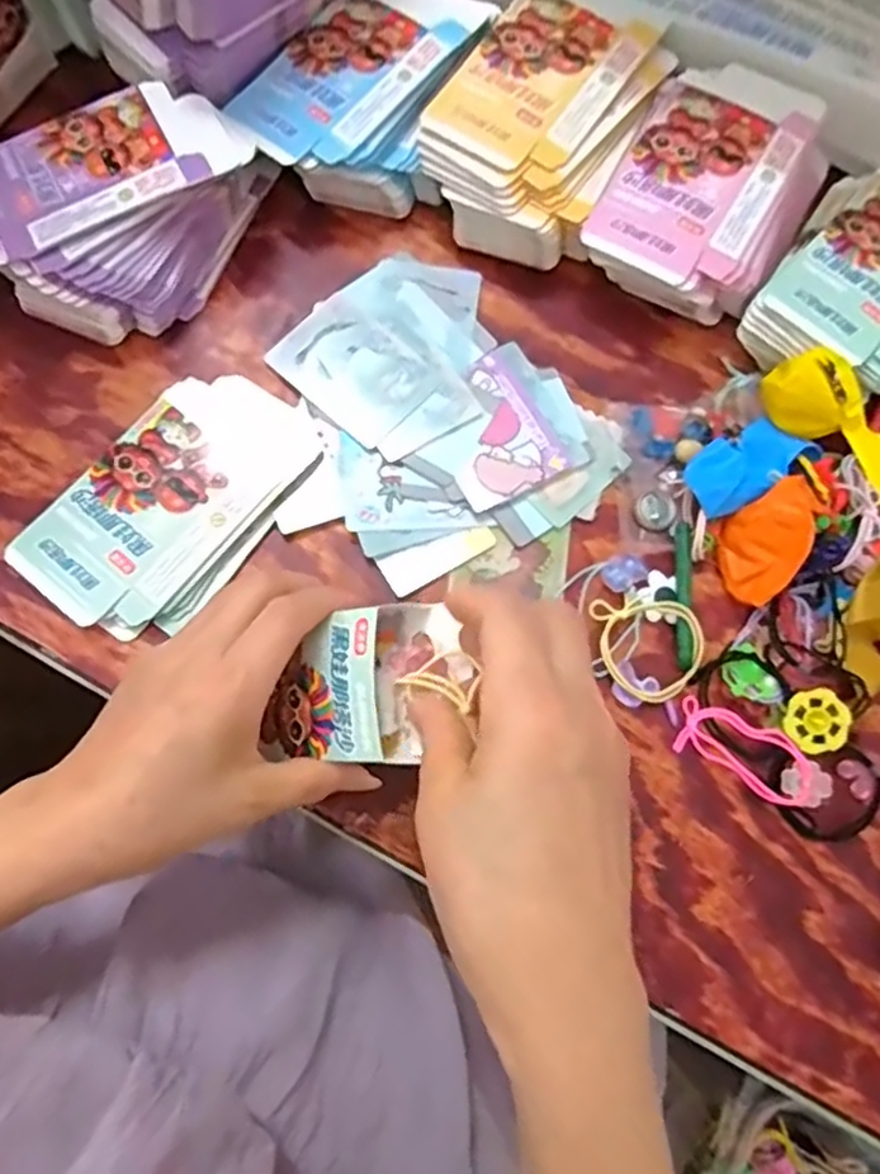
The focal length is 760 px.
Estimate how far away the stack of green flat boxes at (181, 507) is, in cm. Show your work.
Edges: (55, 608), (272, 397)
Real size: about 16.4 cm
Size in pixels = sqrt((272 - 55)^2 + (608 - 397)^2) = 303 px
Depth = focal length * real size / size in pixels = 760 * 16.4 / 303 = 41.1 cm
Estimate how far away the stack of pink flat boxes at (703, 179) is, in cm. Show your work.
Edges: (774, 79), (648, 301)
Real size: about 15.1 cm
Size in pixels = sqrt((774 - 648)^2 + (301 - 79)^2) = 255 px
Depth = focal length * real size / size in pixels = 760 * 15.1 / 255 = 45.0 cm
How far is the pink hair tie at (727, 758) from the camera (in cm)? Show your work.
Edges: (682, 712), (813, 784)
Real size: about 7.7 cm
Size in pixels = sqrt((813 - 682)^2 + (784 - 712)^2) = 149 px
Depth = focal length * real size / size in pixels = 760 * 7.7 / 149 = 39.3 cm
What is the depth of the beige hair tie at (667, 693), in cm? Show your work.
Edges: (598, 646), (705, 646)
Real size: about 5.6 cm
Size in pixels = 705 - 598 = 107 px
Depth = focal length * real size / size in pixels = 760 * 5.6 / 107 = 39.8 cm
